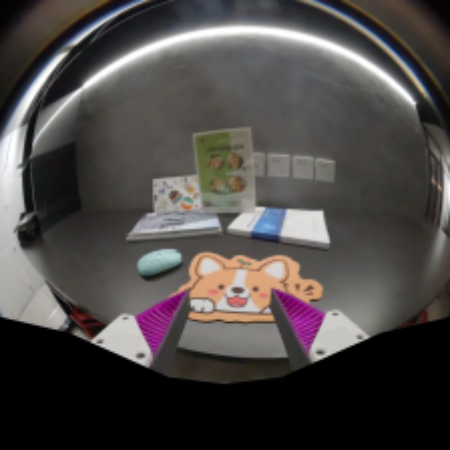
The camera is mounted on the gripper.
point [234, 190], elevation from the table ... 9.7 cm
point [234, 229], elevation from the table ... 1.8 cm
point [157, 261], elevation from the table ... 2.9 cm
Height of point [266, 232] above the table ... 2.1 cm
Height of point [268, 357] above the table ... 0.0 cm
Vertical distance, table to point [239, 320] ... 0.0 cm
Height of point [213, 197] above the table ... 6.9 cm
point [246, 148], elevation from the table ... 25.2 cm
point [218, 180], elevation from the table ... 13.7 cm
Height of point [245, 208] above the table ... 3.1 cm
